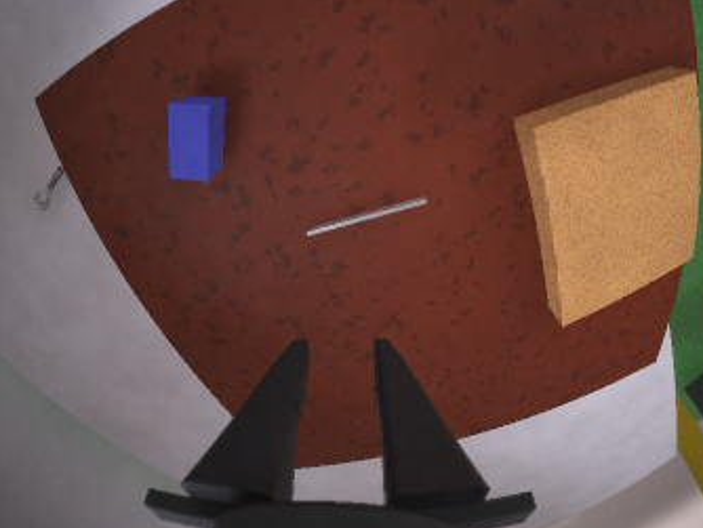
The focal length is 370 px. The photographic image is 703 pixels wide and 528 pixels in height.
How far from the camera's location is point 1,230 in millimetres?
218

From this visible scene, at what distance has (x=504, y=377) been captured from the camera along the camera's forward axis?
0.985 feet

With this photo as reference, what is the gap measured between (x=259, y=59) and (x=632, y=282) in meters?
0.28

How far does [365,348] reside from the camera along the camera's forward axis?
0.27 meters

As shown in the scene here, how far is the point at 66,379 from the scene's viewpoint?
0.32m

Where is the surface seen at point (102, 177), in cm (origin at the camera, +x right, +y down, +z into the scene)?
(-16.3, -5.2, 19.8)

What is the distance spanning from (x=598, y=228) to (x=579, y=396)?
0.24m

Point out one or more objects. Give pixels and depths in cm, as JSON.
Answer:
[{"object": "bolt", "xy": [45, 198], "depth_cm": 19.5}, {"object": "box", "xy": [613, 188], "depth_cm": 17.7}, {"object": "block", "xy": [196, 137], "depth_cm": 16.4}]

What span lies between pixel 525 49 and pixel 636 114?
75 mm

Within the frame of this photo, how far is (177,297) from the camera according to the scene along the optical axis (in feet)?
0.81

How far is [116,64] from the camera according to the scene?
0.528 feet

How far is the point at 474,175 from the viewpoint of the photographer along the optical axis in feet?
0.66

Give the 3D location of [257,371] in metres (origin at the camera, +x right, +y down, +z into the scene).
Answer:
(-0.076, 0.088, 0.288)

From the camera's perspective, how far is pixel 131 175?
0.20 metres

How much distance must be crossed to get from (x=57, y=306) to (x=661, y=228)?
1.592ft
